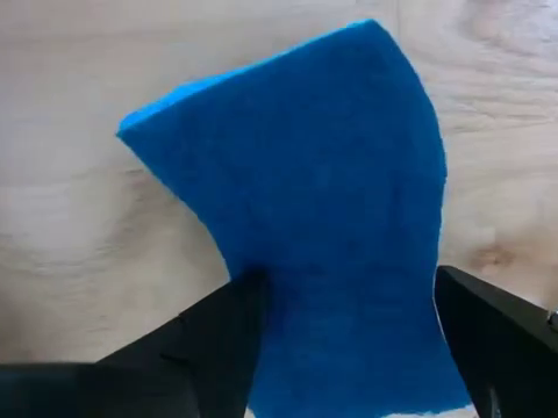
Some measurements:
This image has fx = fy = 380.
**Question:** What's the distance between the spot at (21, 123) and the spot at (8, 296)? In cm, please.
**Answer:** Roughly 5.5 centimeters.

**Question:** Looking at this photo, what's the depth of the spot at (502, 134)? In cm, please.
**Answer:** Roughly 11.5 centimeters.

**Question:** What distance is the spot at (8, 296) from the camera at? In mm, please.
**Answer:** Roughly 123 millimeters.

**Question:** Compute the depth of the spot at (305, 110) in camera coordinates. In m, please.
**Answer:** Roughly 0.096 meters.

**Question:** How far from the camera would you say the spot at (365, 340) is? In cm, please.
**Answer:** Roughly 11.8 centimeters.

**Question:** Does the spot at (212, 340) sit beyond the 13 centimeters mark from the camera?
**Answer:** No.

